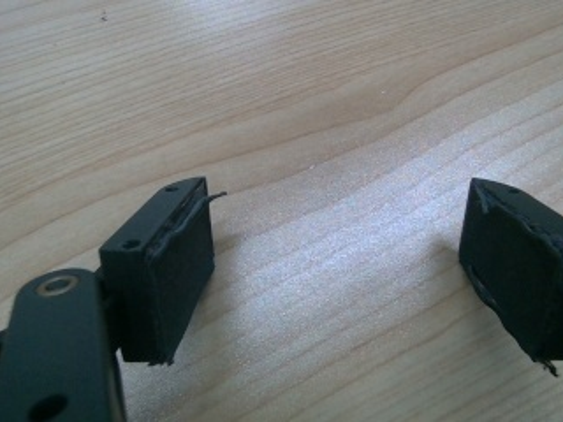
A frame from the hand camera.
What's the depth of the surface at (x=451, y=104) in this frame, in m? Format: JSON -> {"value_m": 0.125}
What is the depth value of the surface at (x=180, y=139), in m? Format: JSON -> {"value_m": 0.124}
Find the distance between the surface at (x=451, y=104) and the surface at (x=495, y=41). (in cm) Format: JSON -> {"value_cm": 3.8}
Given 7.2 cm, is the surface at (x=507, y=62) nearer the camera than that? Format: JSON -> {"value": false}
